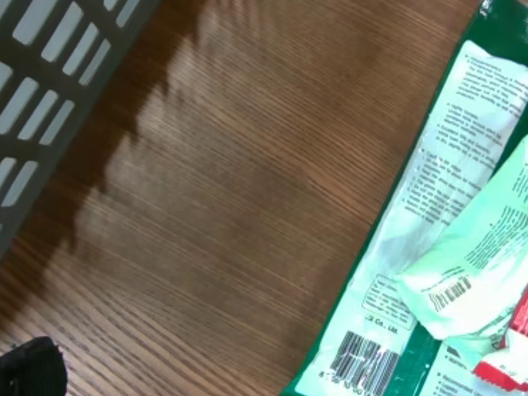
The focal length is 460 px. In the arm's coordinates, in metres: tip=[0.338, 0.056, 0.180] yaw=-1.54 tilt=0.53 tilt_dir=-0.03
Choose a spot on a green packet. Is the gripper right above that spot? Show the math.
Green packet: at (493, 269)
Where the gripper would land: (295, 277)
Offset right in the image ≈ 0.104 m
Offset up in the image ≈ 0.008 m
Image right, in the arm's axes = (cos(yaw), sin(yaw)) = (cos(-1.54), sin(-1.54)) = (0.031, -1.000)
Image up, in the arm's axes = (-sin(yaw), cos(yaw)) = (1.000, 0.031)
Move = offset right × image right + offset up × image up = 0.104 × (0.031, -1.000) + 0.008 × (1.000, 0.031) = (0.011, -0.104) m
New position = tip + move = (0.338, 0.056) + (0.011, -0.104) = (0.349, -0.048) m
Distance to move = √(0.011² + (-0.104)²) = 0.105 m
Lined up (within 0.02 m)? 0.105 ≥ 0.02, so no
